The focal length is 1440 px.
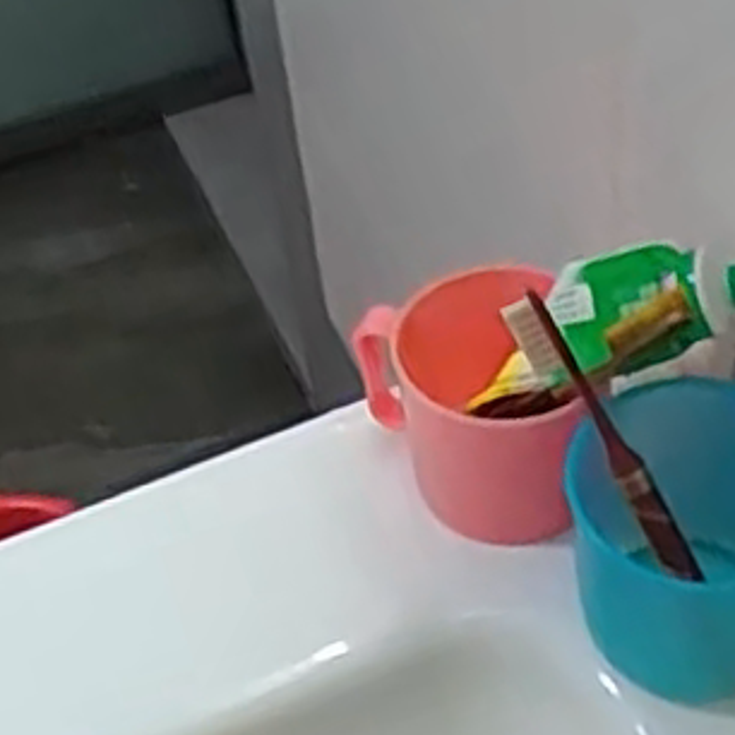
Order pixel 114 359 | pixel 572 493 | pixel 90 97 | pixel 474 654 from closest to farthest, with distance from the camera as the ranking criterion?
pixel 572 493 < pixel 474 654 < pixel 114 359 < pixel 90 97

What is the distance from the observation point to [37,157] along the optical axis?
7.080 feet

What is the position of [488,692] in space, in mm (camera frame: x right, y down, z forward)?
(53, 142, 637)

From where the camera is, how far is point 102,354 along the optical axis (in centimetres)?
194.6

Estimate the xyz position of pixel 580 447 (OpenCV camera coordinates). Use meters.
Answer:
(0.085, 0.032, 0.580)

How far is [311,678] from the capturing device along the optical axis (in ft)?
2.147

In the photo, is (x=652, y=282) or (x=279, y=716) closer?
(x=652, y=282)

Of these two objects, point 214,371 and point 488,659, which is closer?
point 488,659

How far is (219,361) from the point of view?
6.387 ft

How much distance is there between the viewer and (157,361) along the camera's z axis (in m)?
1.950

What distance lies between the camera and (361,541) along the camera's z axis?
691 millimetres

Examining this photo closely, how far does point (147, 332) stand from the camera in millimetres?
1925

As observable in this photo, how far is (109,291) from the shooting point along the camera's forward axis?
6.271 feet

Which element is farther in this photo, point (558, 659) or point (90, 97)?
point (90, 97)

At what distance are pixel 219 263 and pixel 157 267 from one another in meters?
0.086

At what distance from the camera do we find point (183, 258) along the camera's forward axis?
6.211ft

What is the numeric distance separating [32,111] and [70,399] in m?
0.491

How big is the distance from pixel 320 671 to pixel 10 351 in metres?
1.384

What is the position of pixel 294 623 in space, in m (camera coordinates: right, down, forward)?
(-0.034, 0.119, 0.679)

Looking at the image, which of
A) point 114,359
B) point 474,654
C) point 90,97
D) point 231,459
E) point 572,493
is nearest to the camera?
point 572,493

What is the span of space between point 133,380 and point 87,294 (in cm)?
13.6

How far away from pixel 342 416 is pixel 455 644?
0.468 feet
